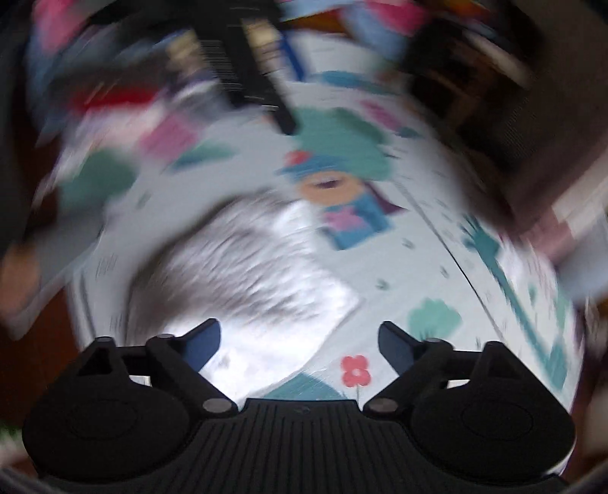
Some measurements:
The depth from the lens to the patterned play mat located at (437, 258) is 60.1 centimeters.
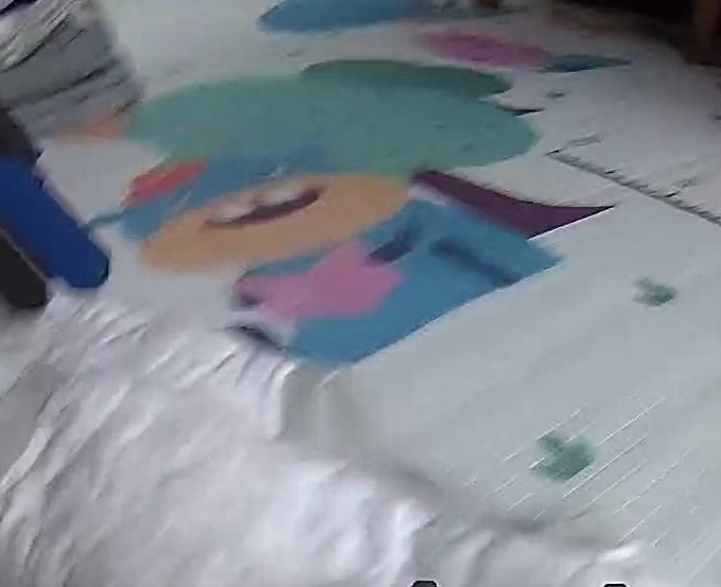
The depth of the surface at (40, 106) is 57.8 centimeters.
